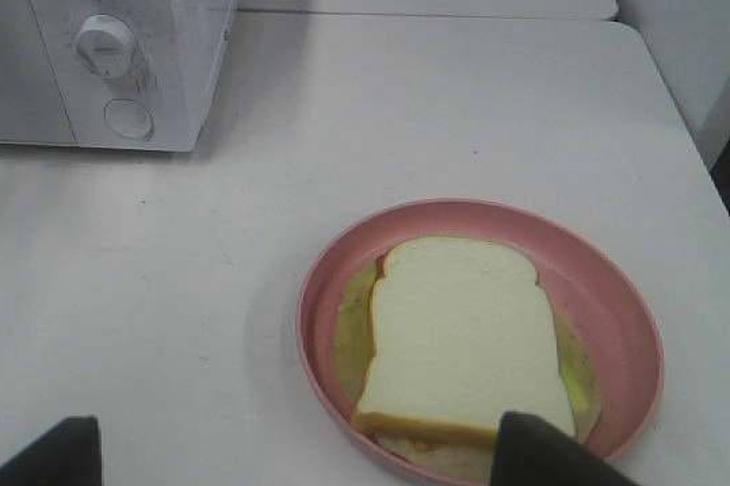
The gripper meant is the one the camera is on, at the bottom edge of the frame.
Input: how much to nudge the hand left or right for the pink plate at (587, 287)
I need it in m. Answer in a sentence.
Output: The left/right displacement of the pink plate at (587, 287) relative to the tool tip is 0.193 m to the right.
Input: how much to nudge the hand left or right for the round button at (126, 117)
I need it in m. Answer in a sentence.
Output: The left/right displacement of the round button at (126, 117) relative to the tool tip is 0.117 m to the left.
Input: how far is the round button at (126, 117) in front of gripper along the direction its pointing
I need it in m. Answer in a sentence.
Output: Only counting the approach direction, the round button at (126, 117) is forward of the fingertip plane by 0.416 m.
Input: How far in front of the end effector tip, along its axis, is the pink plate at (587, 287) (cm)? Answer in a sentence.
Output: The axial distance from the jaws to the pink plate at (587, 287) is 30.3 cm.
